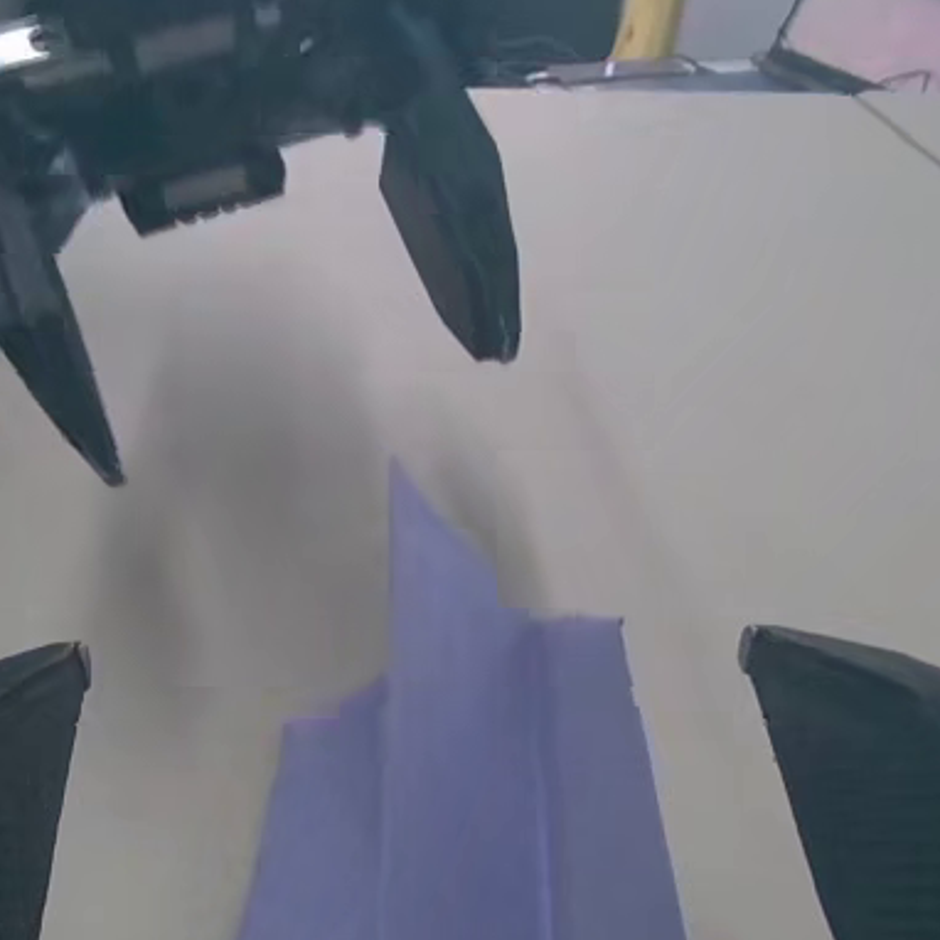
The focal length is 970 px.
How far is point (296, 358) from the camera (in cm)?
29.3
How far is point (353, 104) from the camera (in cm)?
18.8
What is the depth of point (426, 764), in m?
0.175
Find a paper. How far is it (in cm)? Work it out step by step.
Location: (490, 788)
Opposite edges: (269, 808), (676, 904)
Apparent span = sqrt((676 - 269)^2 + (904 - 808)^2) = 418 px
True span: about 7.0 cm
Distance = focal length * true span / apparent span = 970 * 7.0 / 418 = 16.2 cm
